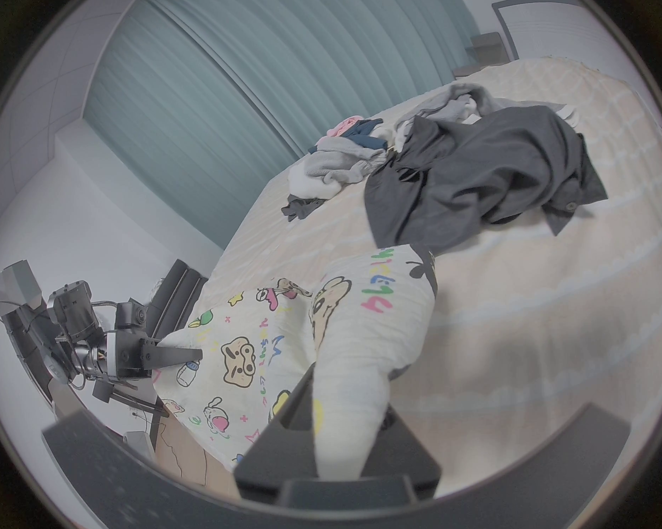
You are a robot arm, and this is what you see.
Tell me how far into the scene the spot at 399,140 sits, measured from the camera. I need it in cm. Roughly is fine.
36 cm, roughly.

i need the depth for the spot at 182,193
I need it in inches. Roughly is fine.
Depth: 62 in.

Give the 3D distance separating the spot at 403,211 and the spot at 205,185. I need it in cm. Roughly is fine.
About 205 cm.

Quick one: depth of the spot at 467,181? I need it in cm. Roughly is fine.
14 cm or so.

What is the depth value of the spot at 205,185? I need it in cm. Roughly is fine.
Its depth is about 156 cm.

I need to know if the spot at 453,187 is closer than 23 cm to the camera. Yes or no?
Yes.

